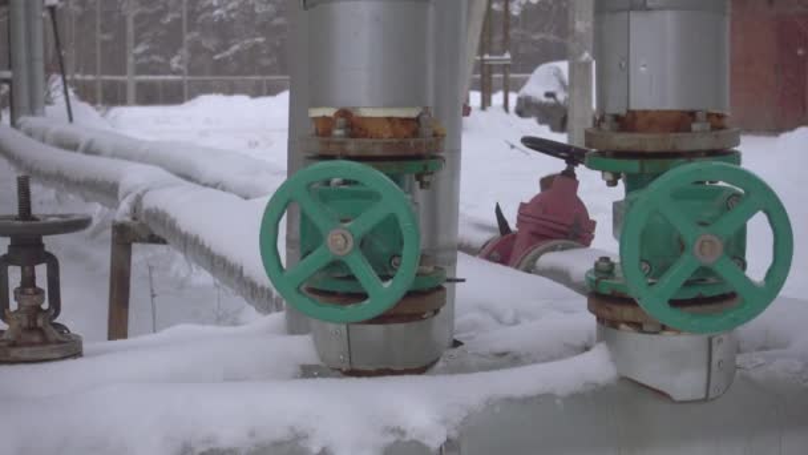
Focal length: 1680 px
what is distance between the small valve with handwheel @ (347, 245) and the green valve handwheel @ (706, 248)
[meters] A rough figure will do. ~0.5 metres
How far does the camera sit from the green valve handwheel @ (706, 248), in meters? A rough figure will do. ~2.3 metres
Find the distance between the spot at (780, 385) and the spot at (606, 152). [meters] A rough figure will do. ~0.4 metres
